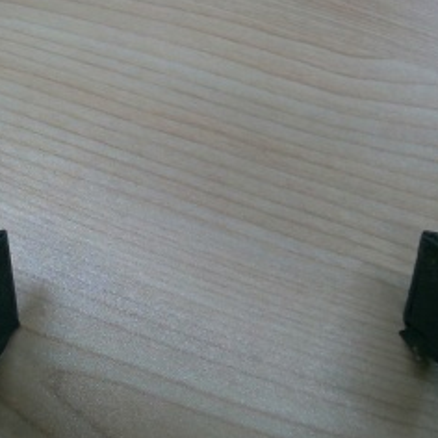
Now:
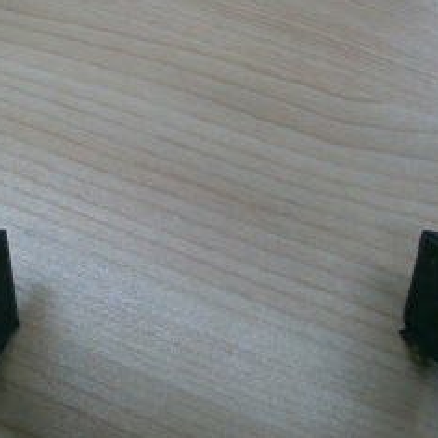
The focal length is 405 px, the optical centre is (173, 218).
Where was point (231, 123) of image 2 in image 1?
[242, 77]
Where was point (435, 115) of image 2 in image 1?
[432, 70]
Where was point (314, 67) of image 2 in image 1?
[318, 28]
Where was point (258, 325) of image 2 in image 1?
[272, 250]
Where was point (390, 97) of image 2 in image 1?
[390, 54]
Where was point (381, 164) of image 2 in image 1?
[382, 112]
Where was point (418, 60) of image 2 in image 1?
[416, 21]
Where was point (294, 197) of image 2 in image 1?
[302, 141]
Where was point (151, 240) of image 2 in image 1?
[171, 178]
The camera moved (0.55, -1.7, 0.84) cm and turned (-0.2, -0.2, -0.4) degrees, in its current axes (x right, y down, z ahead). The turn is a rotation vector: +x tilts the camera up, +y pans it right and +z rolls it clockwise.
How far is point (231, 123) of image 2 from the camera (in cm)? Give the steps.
Match in image 1: (242, 77)
Lens distortion: small
Without the rotation = (242, 77) rotated by (0.2, 0.2, 0.4) degrees = (245, 76)
Parallax in y = 76 − 123 = -47 px
Pixels from centre = 76 − 218 = -142 px
Depth = (focal length × move down − pixels from centre × move ahead) ÷ parallax = (405 × (-1.7) − (-142) × 0.84) ÷ (-47) = (-688.5 − (-119.28)) ÷ (-47) = -569.22 ÷ (-47) = 12.1 cm
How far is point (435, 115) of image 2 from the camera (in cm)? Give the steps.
Match in image 1: (432, 70)
Lens distortion: small
Without the rotation = (432, 70) rotated by (0.2, 0.2, 0.4) degrees = (435, 70)
Parallax in y = 70 − 115 = -45 px
Pixels from centre = 70 − 218 = -148 px
Depth = (focal length × move down − pixels from centre × move ahead) ÷ parallax = (405 × (-1.7) − (-148) × 0.84) ÷ (-45) = (-688.5 − (-124.32)) ÷ (-45) = -564.18 ÷ (-45) = 12.5 cm
